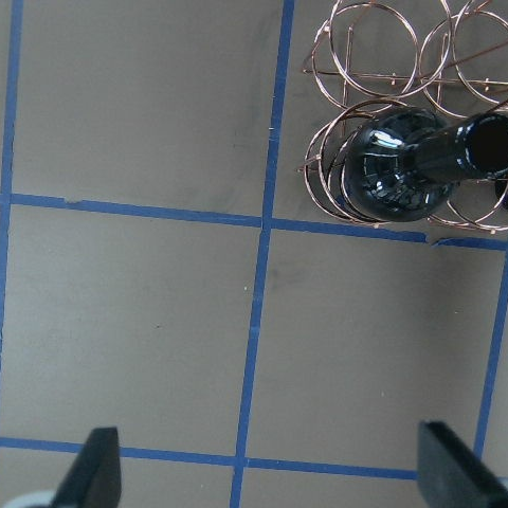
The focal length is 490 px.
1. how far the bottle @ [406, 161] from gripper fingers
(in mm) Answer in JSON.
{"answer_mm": 179}
